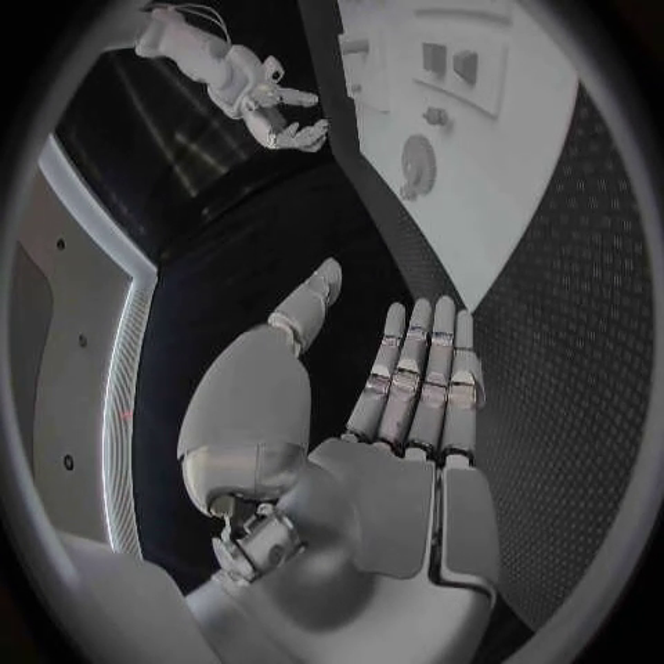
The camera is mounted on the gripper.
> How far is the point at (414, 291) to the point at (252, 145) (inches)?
62.4 in
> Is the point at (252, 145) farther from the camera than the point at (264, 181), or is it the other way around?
the point at (264, 181)
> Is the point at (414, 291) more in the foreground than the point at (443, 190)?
no
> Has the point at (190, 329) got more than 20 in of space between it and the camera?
yes
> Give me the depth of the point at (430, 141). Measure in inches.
6.0 in
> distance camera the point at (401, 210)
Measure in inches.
12.0 in
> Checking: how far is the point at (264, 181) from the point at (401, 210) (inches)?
63.4 in
